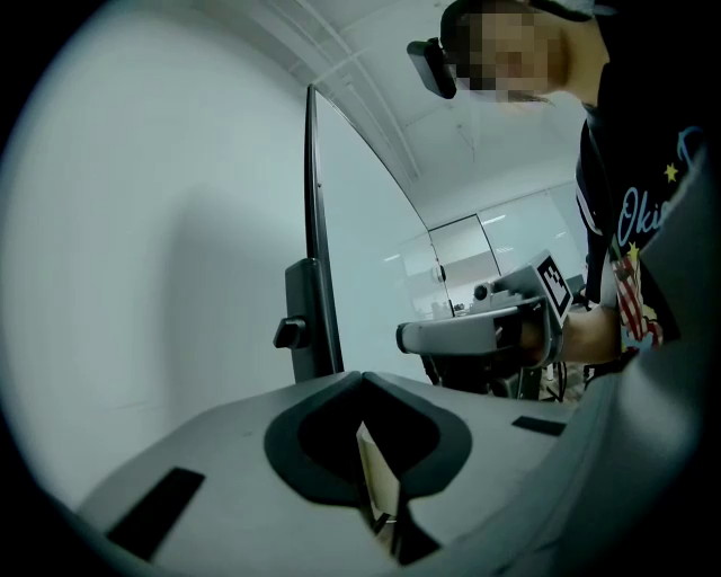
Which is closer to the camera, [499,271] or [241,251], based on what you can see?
[241,251]

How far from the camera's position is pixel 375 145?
1694 mm

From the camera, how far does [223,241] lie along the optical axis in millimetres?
365

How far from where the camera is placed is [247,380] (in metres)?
0.340

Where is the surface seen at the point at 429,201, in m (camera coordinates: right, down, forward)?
(1.086, -1.355, 2.383)

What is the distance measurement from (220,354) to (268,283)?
229 mm

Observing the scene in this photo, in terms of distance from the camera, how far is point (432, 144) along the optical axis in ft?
6.419

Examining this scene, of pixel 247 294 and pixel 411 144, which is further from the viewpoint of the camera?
pixel 411 144

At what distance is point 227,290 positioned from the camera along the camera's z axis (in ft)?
1.162

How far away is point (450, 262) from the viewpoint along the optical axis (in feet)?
7.498

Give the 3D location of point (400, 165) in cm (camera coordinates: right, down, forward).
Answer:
(55.7, -169.9, 202.3)

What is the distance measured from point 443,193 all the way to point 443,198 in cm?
9.9

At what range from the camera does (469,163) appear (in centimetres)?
205.2

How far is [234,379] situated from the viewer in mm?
318

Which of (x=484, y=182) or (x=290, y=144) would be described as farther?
(x=484, y=182)

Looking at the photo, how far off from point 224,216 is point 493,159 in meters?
3.372

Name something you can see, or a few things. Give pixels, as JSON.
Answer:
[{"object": "knob", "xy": [299, 322]}]

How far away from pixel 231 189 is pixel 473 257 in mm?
2610
